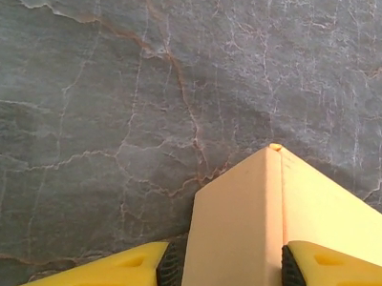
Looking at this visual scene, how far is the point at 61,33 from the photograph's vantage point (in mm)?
124

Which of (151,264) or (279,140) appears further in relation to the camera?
(279,140)

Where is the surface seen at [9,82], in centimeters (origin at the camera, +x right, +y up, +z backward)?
(-5.5, 1.9, -11.8)

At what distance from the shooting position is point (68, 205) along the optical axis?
12.6cm

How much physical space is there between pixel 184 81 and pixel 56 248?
0.238 ft

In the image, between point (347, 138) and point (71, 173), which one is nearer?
point (71, 173)

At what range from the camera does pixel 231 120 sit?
0.508 ft

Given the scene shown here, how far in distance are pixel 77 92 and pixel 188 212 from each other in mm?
60

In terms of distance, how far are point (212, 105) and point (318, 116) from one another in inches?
2.37

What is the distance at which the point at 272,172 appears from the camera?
0.385 ft

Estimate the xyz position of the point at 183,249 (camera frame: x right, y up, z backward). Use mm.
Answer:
(-2, -40, -144)

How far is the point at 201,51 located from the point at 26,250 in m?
0.09

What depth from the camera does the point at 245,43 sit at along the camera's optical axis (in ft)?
0.52

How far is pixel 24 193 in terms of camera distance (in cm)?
12.0

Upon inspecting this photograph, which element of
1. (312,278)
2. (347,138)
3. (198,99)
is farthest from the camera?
(347,138)

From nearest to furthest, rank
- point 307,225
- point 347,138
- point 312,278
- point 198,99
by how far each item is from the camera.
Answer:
point 312,278
point 307,225
point 198,99
point 347,138

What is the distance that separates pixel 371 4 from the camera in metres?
0.20

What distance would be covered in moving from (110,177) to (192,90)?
4.5 centimetres

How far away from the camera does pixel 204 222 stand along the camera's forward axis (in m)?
0.13

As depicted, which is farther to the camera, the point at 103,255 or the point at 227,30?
the point at 227,30

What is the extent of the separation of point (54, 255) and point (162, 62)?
0.246ft

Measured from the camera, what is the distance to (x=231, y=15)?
0.15m

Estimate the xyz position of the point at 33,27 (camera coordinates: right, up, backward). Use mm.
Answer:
(-50, 37, -120)
